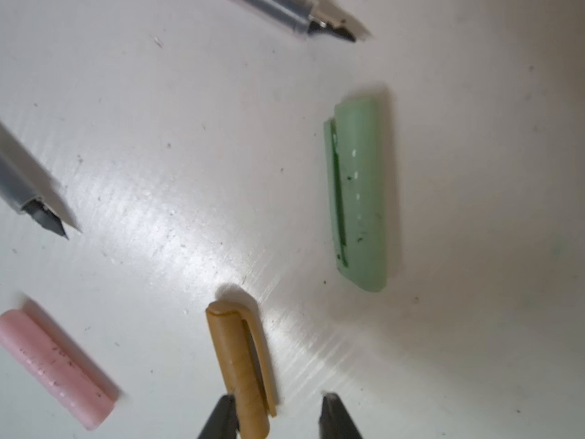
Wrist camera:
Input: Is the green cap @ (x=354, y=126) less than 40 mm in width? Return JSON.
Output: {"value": true}
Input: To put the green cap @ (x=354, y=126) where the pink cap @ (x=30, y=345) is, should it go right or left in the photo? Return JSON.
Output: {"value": "left"}
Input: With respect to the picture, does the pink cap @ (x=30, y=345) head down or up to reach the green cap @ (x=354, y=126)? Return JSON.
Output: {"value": "up"}
